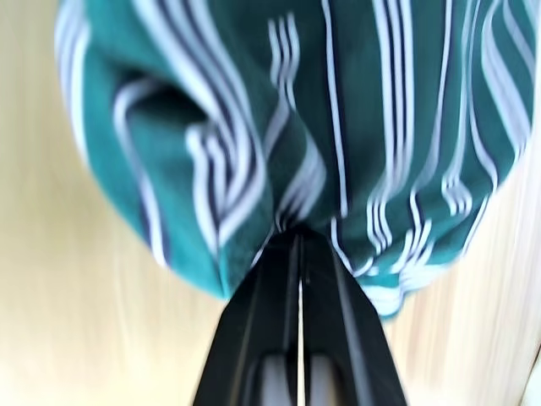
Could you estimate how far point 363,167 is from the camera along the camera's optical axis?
101 millimetres

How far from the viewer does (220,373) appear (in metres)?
0.052

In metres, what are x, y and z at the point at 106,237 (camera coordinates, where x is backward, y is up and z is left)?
(-0.103, -0.008, 0.068)

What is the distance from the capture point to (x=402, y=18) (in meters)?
0.096

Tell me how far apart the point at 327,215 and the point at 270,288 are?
0.043m

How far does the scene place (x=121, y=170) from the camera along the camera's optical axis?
88mm

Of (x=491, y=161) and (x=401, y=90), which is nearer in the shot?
(x=401, y=90)

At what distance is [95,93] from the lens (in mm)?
83

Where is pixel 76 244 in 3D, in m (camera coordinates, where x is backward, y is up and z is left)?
(-0.100, -0.010, 0.078)

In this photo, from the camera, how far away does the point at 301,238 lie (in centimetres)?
7.6

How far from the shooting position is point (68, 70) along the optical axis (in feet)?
0.270

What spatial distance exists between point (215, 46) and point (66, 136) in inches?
2.57

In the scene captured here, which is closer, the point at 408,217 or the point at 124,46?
the point at 124,46

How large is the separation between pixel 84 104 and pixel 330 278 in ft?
0.314

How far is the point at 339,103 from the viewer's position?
9.6cm

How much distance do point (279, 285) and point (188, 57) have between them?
7.6 centimetres

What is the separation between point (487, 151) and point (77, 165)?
18.8cm

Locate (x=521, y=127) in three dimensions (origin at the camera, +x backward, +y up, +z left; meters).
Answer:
(-0.137, 0.049, -0.133)

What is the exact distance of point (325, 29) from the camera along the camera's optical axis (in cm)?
9.2

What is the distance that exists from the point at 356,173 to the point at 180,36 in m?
0.076
